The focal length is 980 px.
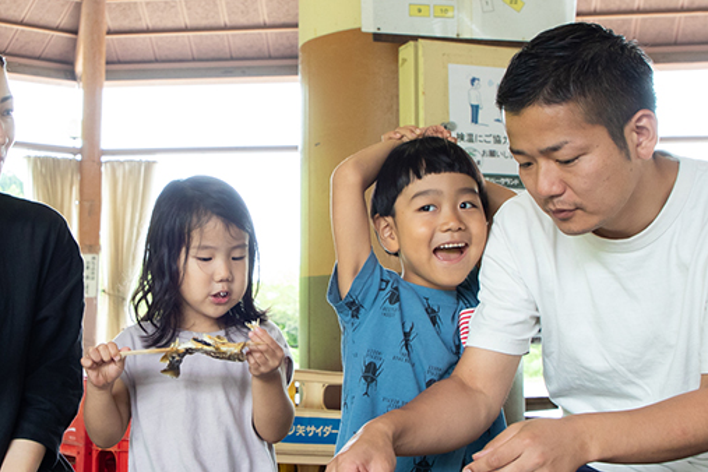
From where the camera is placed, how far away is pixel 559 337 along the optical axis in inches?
86.5

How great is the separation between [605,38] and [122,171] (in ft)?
33.1

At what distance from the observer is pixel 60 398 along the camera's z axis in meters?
2.37

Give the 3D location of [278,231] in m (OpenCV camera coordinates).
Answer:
(-1.67, -0.11, 21.39)

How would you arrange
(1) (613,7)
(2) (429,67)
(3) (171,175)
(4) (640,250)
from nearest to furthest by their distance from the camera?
1. (4) (640,250)
2. (2) (429,67)
3. (1) (613,7)
4. (3) (171,175)

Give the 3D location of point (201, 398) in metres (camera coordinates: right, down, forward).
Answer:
(-0.39, 0.42, 2.48)

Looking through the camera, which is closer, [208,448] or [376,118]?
[208,448]

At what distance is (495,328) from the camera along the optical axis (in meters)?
2.20

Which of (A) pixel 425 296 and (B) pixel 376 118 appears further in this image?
(B) pixel 376 118

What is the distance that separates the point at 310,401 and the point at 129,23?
7508mm

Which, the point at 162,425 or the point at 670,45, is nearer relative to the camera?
the point at 162,425

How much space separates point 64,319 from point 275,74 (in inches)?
315

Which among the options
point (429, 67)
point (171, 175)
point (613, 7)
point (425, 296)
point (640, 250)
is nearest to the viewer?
point (640, 250)

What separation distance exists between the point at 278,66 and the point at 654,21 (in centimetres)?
383

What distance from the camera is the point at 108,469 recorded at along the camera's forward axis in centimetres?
485

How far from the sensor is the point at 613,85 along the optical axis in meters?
1.95

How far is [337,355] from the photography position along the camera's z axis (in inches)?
146

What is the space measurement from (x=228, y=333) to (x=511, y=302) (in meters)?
0.77

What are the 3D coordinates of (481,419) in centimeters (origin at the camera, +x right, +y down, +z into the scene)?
(27, 39, 210)

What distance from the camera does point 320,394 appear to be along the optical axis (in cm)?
362

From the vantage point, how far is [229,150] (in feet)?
34.6

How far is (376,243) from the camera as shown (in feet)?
10.4

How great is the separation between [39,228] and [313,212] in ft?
4.52
